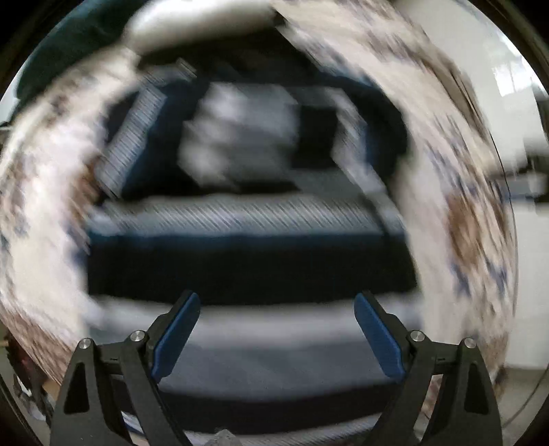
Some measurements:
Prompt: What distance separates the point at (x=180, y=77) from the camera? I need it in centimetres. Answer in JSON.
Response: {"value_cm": 24.1}

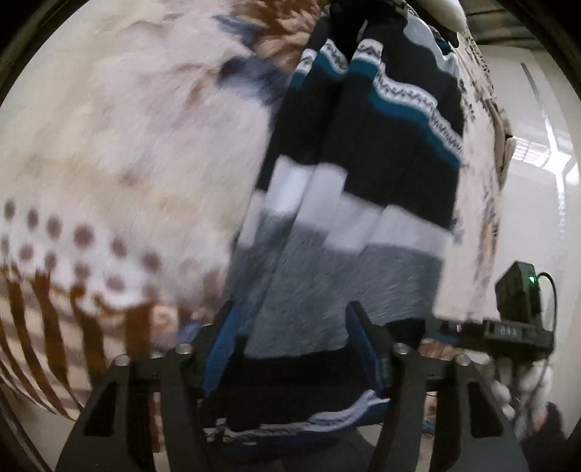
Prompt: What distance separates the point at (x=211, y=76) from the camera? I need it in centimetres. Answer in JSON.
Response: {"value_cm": 8.2}

